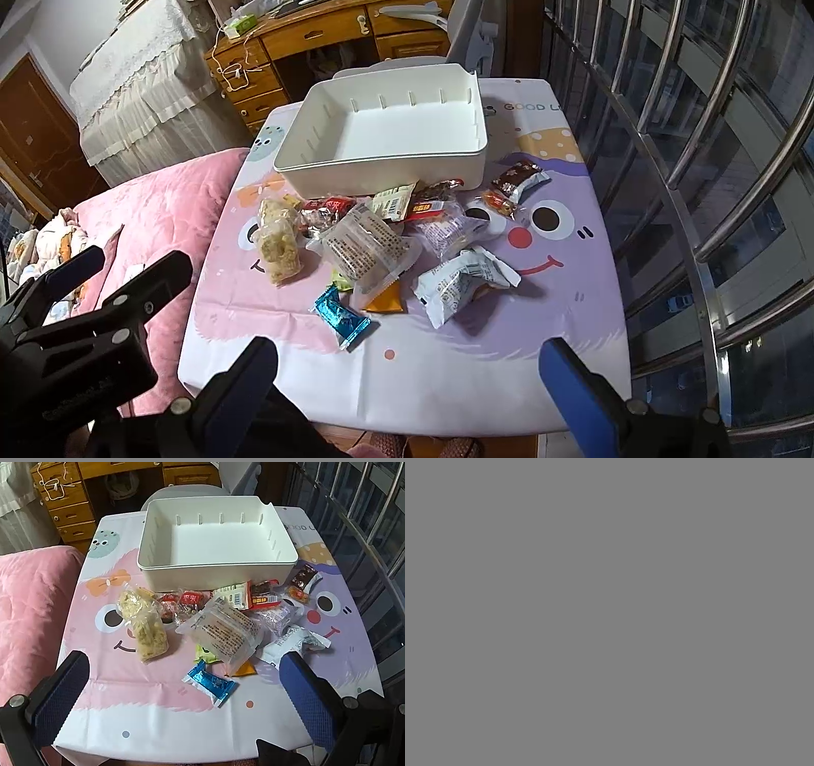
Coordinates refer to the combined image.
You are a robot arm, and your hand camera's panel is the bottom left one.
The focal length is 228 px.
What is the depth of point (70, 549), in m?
0.833
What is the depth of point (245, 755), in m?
0.282
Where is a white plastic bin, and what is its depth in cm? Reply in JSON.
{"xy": [216, 569], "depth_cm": 41.8}
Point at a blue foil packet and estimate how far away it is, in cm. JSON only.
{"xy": [211, 684], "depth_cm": 34.3}
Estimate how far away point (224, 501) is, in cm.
56.1
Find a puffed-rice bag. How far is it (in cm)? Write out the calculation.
Location: (146, 630)
Endpoints: (128, 628), (161, 614)
Size in pixels = sqrt((161 - 128)^2 + (628 - 614)^2) = 36 px
Actual size ≈ 6.2 cm
Distance from the camera = focal length * actual size / size in pixels = 228 * 6.2 / 36 = 39.3 cm
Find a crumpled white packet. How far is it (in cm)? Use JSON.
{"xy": [294, 643], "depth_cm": 32.7}
